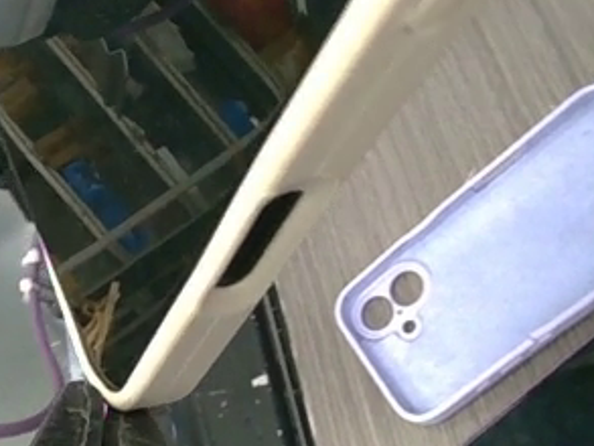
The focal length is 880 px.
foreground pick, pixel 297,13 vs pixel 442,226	pixel 297,13
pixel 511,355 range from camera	37.2 cm
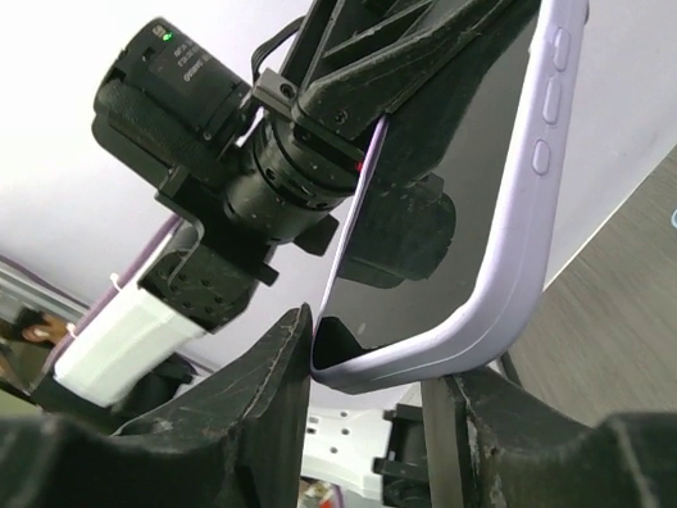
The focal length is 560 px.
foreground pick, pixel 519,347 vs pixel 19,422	pixel 19,422
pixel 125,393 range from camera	45.4 cm
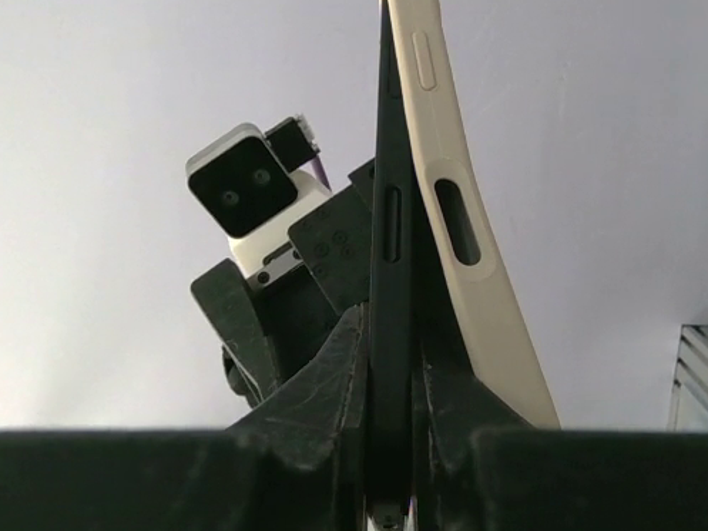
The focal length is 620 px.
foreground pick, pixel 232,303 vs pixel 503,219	pixel 232,303
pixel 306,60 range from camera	68.6 cm
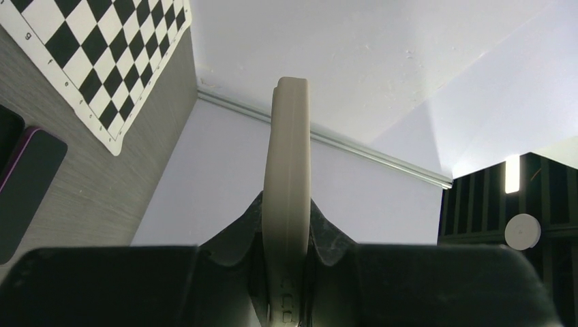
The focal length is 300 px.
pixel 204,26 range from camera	68.0 cm
